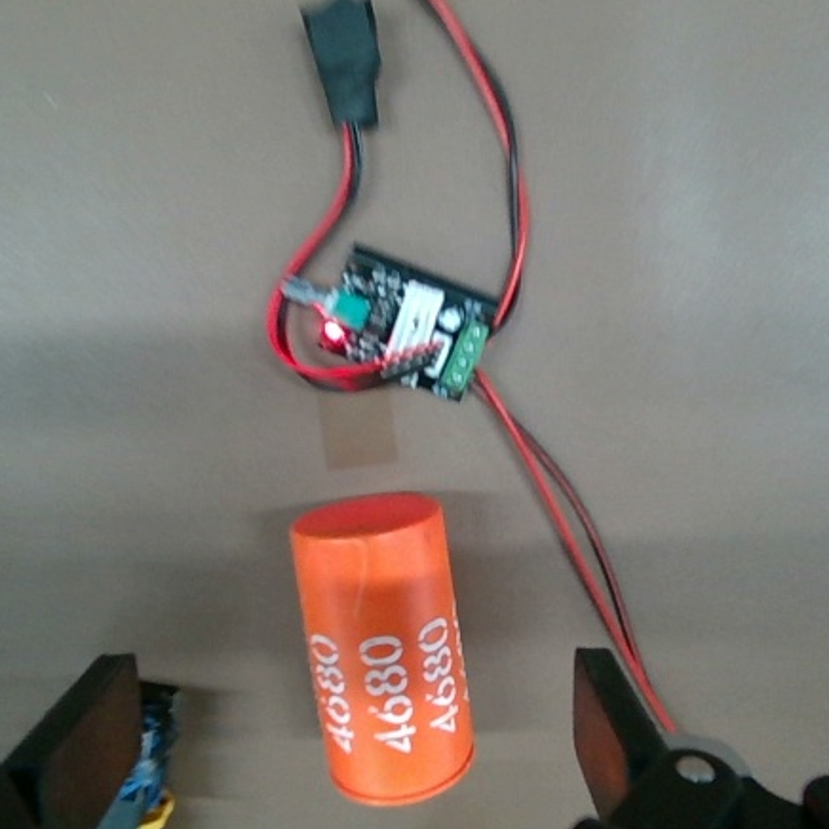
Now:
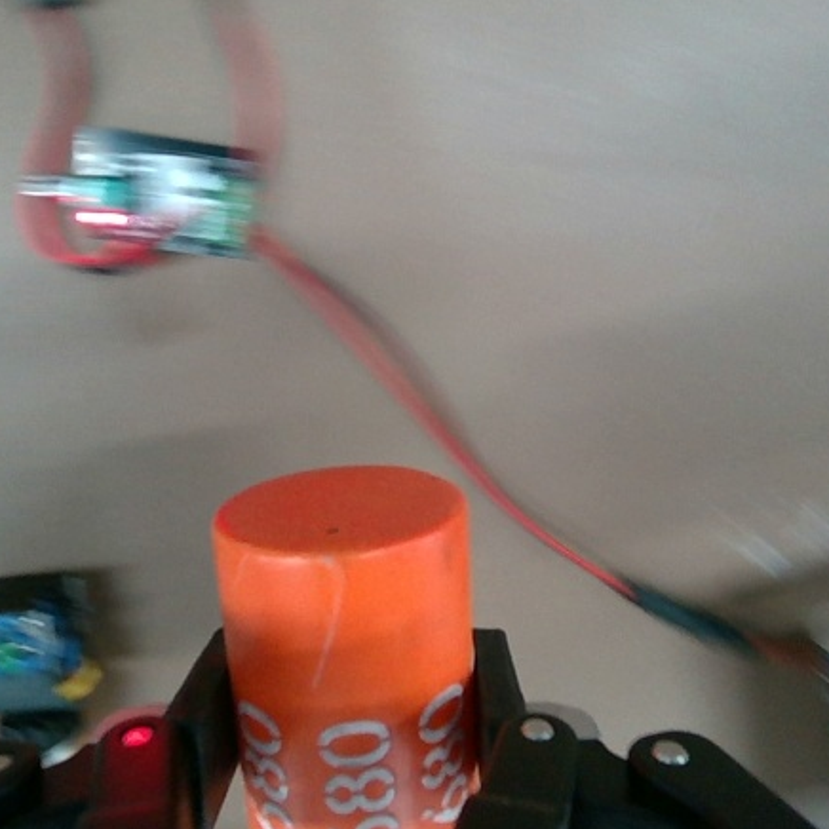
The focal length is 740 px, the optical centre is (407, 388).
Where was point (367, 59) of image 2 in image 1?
[629, 241]
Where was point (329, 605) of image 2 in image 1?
moved
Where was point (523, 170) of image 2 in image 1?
[755, 377]
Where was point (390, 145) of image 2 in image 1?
[631, 325]
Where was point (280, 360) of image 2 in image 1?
[466, 510]
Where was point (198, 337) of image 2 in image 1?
[389, 469]
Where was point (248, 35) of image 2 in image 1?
[521, 193]
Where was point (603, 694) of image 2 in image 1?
out of view
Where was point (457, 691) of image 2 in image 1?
moved
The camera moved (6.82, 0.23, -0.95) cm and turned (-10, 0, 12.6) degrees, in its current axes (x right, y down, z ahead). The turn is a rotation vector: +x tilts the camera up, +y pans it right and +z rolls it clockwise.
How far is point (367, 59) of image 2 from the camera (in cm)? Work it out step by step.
Match in image 1: (629, 241)
Lens distortion: small
Corrected for the turn = (629, 241) rotated by (10, 0, -12.6) degrees = (588, 53)
Shift in x = 588 - 367 = 221 px
Pixels from centre = 588 - 407 = 181 px
Depth = (focal length * move right - pixels from centre * move ahead) / shift = (740 * 6.82 - 181 * (-0.95)) / 221 = (5046.8 - (-171.95)) / 221 = 5218.75 / 221 = 23.6 cm
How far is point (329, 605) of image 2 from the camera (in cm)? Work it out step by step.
Match in image 1: it moved, so can't triangulate
Depth ~ 12.1 cm
